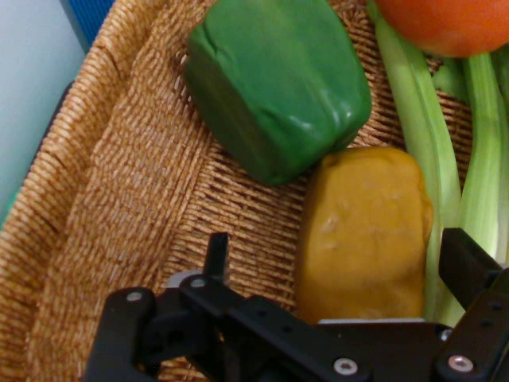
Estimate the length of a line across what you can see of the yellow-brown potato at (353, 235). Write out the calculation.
Actual size ≈ 5.0 cm
Edge pixels: (300, 231), (428, 241)
Size in pixels = √((428 − 300)² + (241 − 231)²) = 128 px
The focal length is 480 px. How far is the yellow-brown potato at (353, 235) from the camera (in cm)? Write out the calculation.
Depth = focal length × actual size / size in pixels = 480 × 5.0 / 128 = 18.8 cm
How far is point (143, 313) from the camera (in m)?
0.122
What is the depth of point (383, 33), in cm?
26.1
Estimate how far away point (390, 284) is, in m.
0.182
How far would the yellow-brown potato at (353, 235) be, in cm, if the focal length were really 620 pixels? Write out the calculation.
Depth = focal length × actual size / size in pixels = 620 × 5.0 / 128 = 24.2 cm
